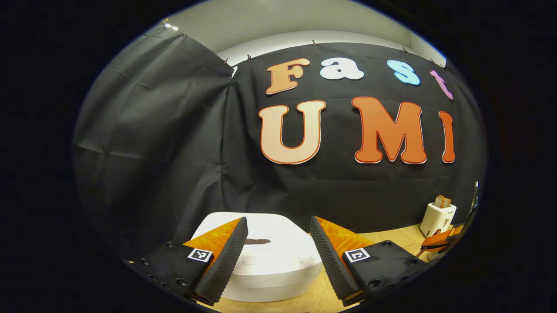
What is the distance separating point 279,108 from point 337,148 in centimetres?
36.6

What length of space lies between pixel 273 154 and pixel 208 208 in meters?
0.484

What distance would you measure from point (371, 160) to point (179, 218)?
935 mm

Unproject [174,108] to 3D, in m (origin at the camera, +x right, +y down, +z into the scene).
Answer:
(-0.538, -0.300, 0.533)

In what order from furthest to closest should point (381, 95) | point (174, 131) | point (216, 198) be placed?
1. point (216, 198)
2. point (174, 131)
3. point (381, 95)

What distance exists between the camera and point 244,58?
0.965 meters

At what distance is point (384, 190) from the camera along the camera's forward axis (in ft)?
1.485

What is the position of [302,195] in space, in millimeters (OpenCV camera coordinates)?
(112, 191, 600)

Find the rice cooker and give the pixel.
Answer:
(270, 265)

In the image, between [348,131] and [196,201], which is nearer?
[348,131]

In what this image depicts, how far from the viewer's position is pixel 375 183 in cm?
46.9

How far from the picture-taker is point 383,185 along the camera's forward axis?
0.454m

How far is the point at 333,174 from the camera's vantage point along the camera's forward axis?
542 millimetres

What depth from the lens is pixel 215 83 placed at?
2.611 feet

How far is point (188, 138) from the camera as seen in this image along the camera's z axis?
0.629 metres

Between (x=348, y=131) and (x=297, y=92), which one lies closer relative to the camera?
(x=348, y=131)

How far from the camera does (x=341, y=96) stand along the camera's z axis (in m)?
0.525

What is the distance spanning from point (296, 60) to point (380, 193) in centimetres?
96.7
